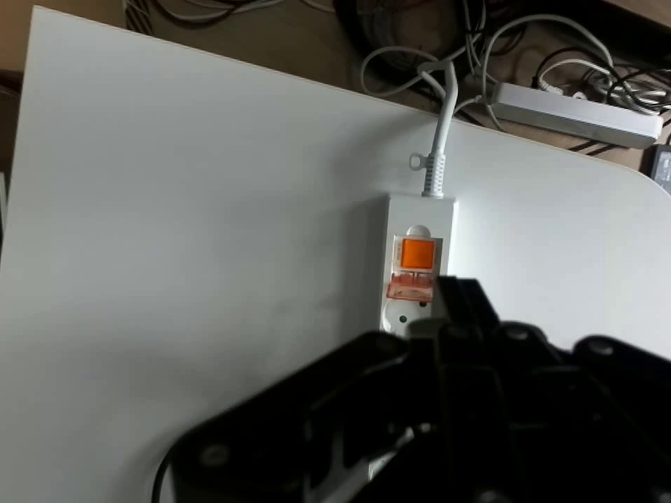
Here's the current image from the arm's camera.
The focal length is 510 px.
Which is farther out, point (x=572, y=100) or point (x=397, y=22)? -> point (x=397, y=22)
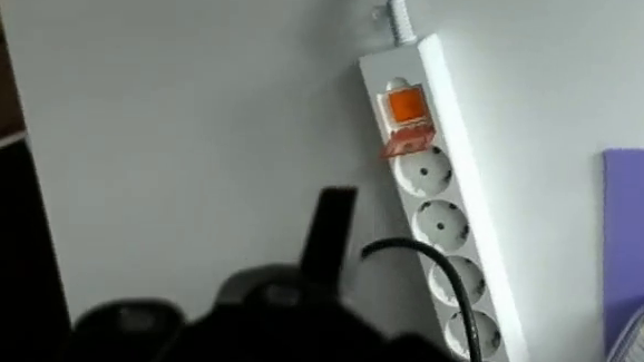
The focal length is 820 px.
Which is farther out, the orange switch at (x=407, y=104) or point (x=2, y=117)? -> point (x=2, y=117)
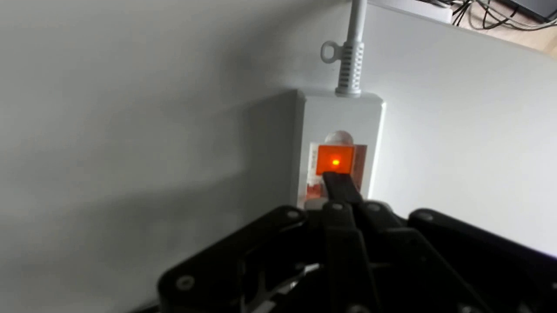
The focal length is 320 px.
Which is farther out, the big switch at (x=335, y=155) or point (x=492, y=118)? -> point (x=492, y=118)
